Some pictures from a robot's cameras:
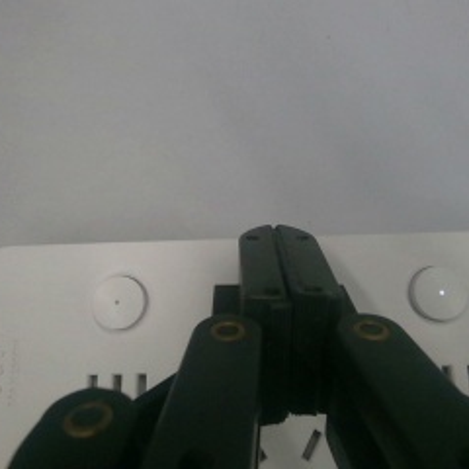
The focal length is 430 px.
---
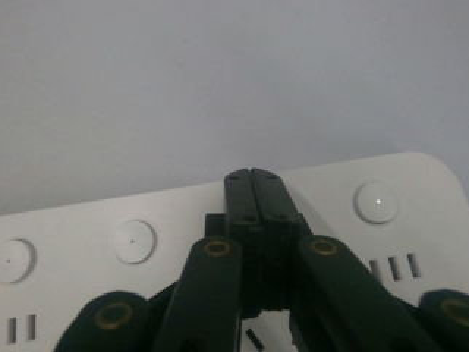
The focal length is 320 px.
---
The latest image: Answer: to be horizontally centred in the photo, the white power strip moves right.
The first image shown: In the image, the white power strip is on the left.
